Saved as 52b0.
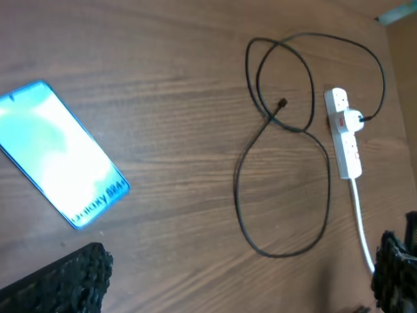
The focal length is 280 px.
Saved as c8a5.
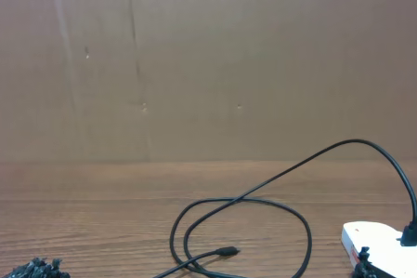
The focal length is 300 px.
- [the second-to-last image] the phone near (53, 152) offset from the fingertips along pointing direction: 20.8 cm
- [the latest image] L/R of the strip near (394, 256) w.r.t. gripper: right
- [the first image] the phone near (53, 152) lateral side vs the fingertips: left
